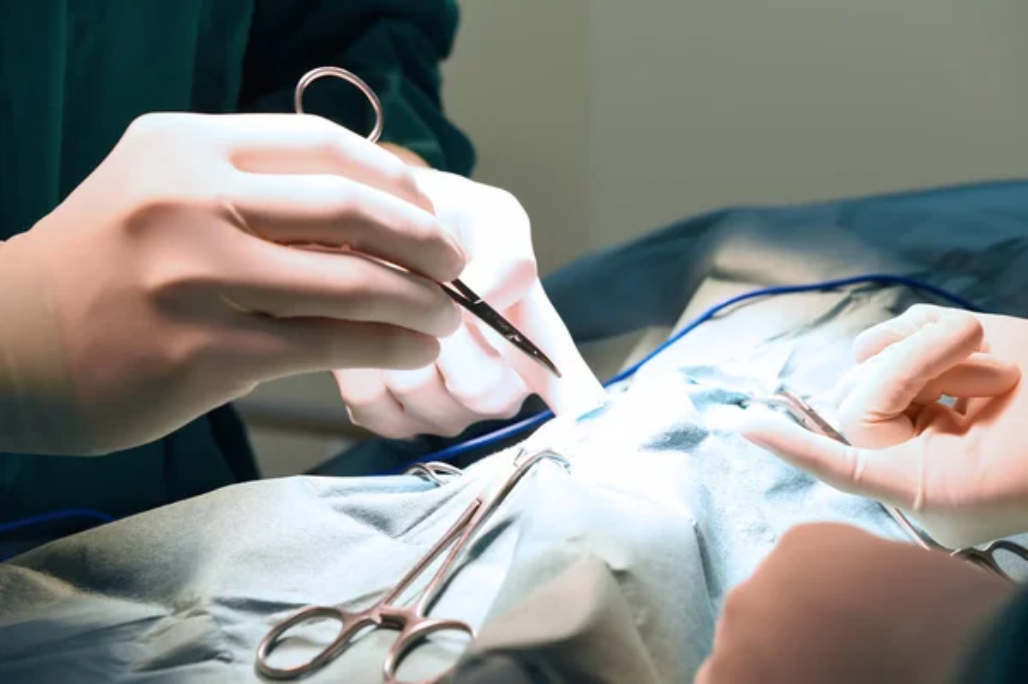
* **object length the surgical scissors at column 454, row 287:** 13.3 cm
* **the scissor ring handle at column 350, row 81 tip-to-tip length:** 3.1 cm
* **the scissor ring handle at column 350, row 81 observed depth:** 54.8 cm
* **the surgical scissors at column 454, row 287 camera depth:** 50.5 cm
